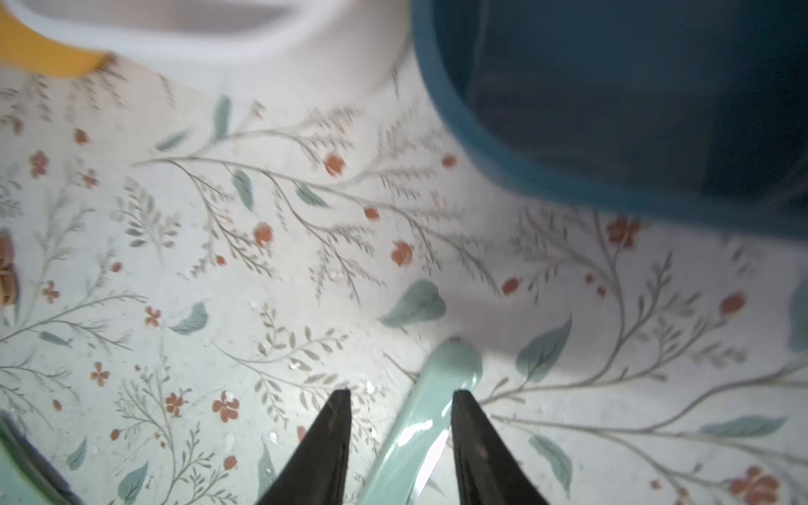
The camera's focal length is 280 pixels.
**Where's the mint bar at (422,415) relative to you, gripper frame, all three ways in centimetres? Roughly is fine. Don't use digits.**
Right: one centimetre, down: four centimetres, forward: three centimetres

